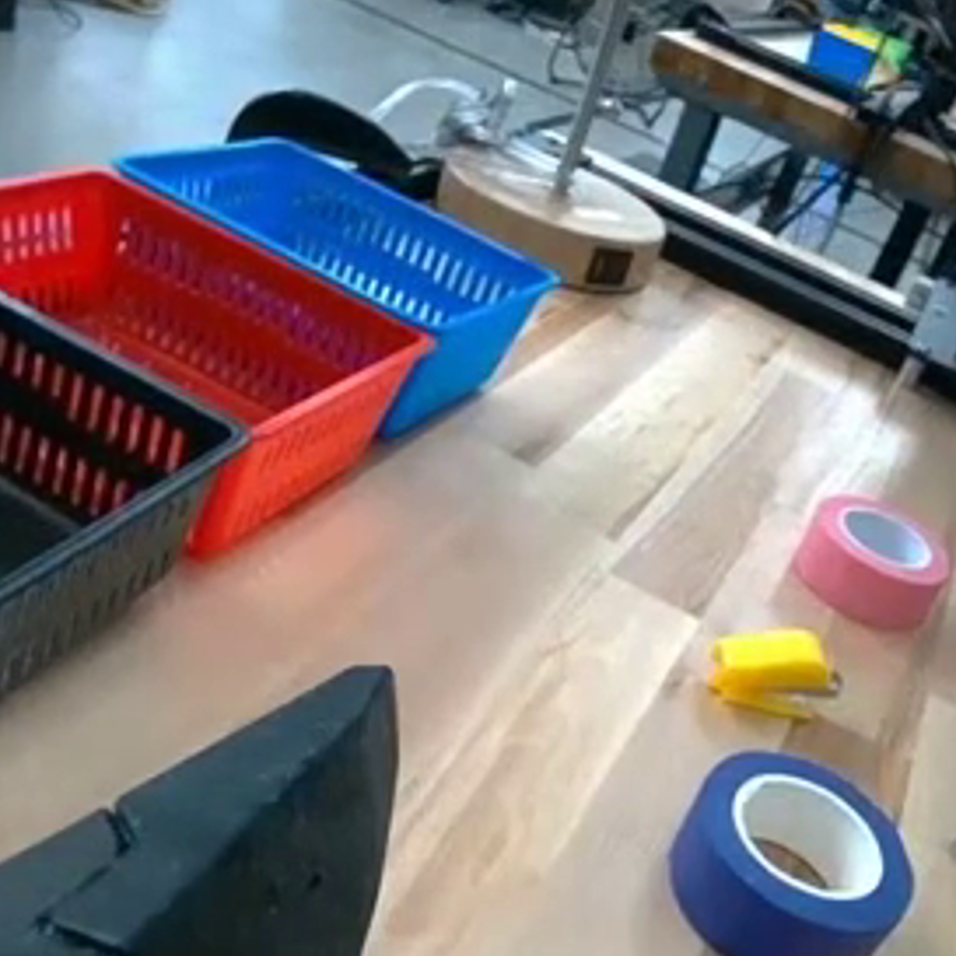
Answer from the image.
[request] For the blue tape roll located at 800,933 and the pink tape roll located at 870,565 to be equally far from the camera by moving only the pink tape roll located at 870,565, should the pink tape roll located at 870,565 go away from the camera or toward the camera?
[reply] toward the camera
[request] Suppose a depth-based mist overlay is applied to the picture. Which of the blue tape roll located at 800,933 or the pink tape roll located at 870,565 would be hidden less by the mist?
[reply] the blue tape roll
